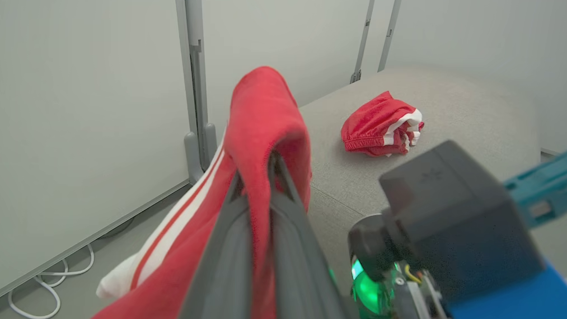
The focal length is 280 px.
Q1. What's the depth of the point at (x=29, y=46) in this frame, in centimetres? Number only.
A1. 42.6

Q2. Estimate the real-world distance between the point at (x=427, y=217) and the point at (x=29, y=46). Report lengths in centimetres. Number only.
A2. 63.4

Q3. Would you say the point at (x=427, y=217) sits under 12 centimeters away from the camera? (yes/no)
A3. yes

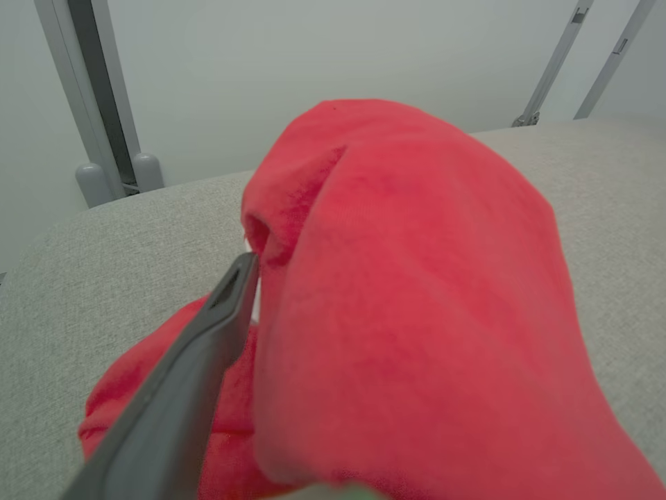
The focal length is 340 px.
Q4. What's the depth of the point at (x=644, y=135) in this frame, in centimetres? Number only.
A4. 53.8

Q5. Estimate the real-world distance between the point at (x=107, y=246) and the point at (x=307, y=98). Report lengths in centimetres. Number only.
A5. 48.2

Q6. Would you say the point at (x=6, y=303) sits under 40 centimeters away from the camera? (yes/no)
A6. yes

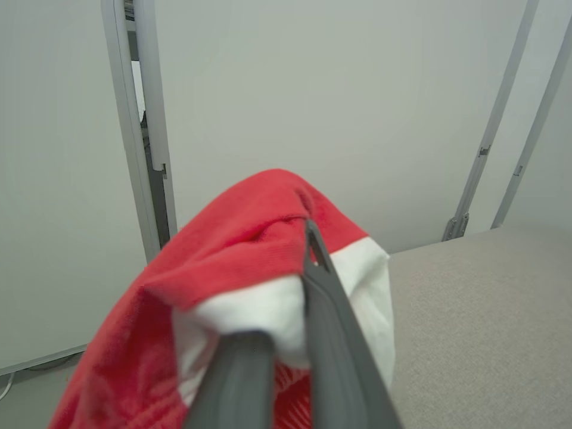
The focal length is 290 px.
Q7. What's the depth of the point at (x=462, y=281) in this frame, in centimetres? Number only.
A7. 52.0

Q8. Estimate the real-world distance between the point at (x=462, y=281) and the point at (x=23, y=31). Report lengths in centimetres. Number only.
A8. 82.5

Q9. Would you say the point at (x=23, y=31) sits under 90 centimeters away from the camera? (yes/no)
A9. yes

